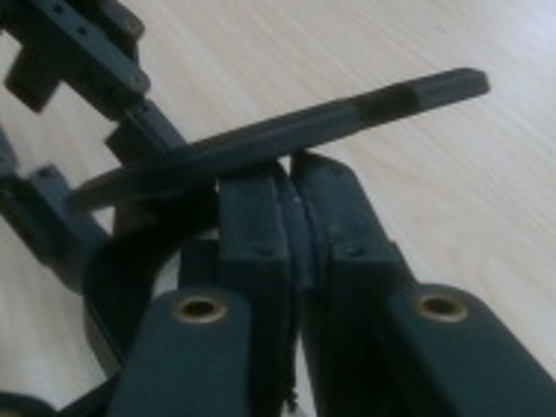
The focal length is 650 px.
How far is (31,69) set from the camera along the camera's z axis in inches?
8.77

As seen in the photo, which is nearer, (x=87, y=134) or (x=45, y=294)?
(x=45, y=294)

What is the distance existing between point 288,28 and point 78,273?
0.285 m

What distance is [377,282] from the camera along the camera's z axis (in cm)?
7.6

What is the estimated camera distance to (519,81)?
1.383 feet

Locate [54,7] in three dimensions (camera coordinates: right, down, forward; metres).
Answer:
(-0.071, -0.064, 0.194)

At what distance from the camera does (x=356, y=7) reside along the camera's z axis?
0.456 m

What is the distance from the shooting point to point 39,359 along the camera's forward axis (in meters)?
0.215

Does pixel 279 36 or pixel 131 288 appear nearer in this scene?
pixel 131 288

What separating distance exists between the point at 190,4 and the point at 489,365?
0.388 metres

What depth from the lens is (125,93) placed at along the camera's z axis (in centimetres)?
20.2

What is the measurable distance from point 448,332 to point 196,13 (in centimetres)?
37.3

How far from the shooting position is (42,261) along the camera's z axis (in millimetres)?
179

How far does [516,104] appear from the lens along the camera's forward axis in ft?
1.313

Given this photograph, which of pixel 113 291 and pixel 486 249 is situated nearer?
pixel 113 291

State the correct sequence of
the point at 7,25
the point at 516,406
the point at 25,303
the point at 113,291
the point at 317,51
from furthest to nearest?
the point at 317,51
the point at 25,303
the point at 7,25
the point at 113,291
the point at 516,406

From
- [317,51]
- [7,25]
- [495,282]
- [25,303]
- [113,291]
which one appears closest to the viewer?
[113,291]

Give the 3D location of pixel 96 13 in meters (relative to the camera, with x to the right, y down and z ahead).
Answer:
(-0.061, -0.065, 0.205)

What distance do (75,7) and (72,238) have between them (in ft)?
0.273

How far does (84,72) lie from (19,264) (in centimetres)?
8.4

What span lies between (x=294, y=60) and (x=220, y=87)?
0.059m

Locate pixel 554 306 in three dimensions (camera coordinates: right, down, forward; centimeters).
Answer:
(11.5, 4.0, 28.4)

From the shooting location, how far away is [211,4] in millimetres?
418
